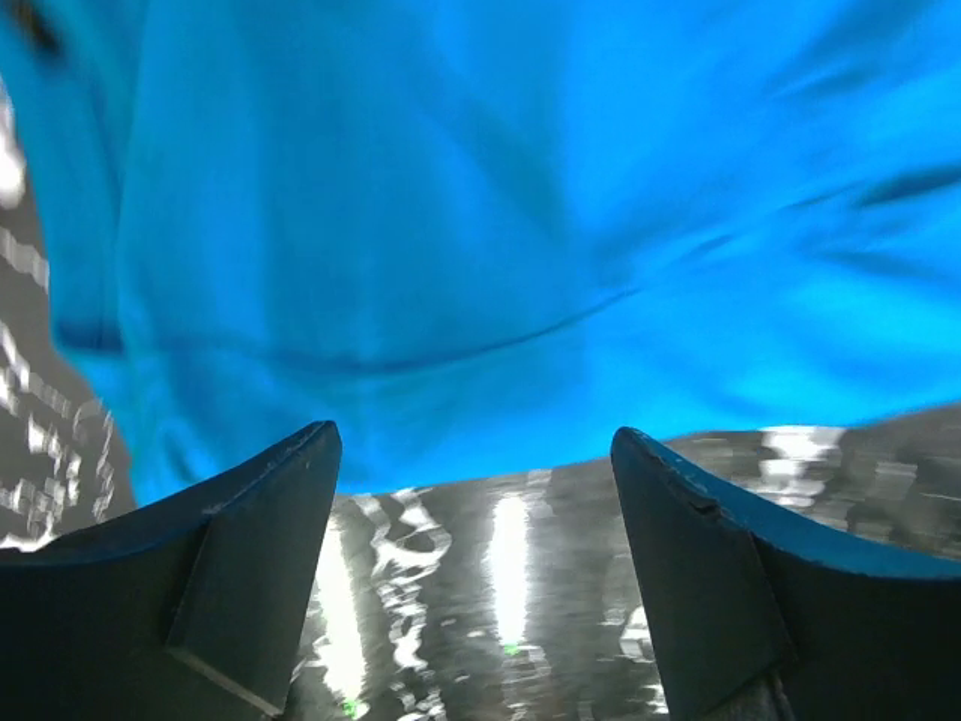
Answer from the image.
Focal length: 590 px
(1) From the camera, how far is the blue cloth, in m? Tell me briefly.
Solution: 0.170 m, roughly.
